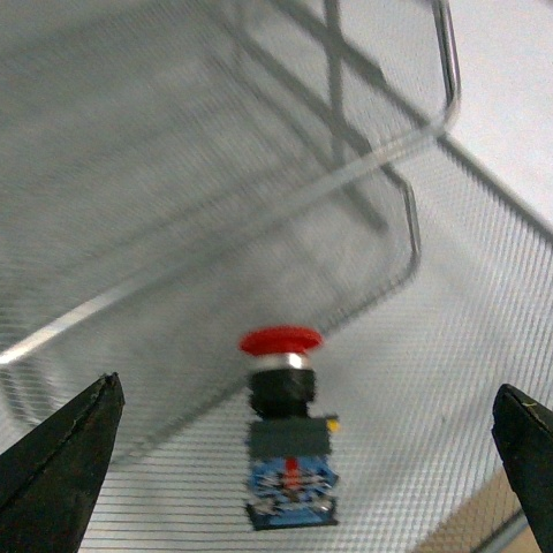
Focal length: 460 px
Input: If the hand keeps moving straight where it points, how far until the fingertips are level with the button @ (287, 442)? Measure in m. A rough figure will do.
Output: 0.04 meters or so.
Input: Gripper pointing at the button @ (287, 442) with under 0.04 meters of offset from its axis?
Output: no
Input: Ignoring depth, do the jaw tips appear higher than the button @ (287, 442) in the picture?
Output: Yes.
